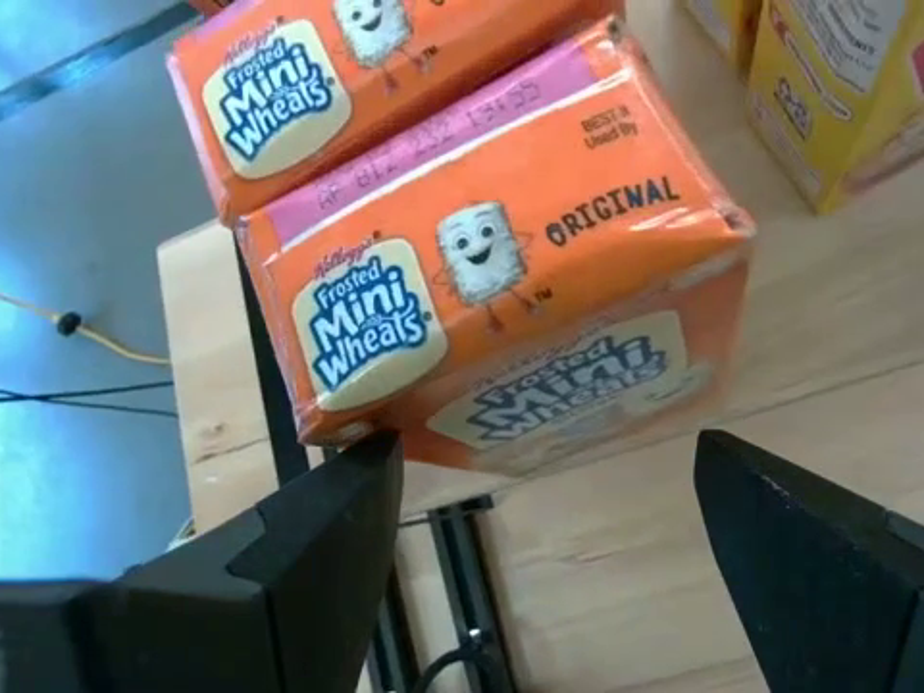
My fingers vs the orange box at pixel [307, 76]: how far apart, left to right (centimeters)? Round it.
4 to the left

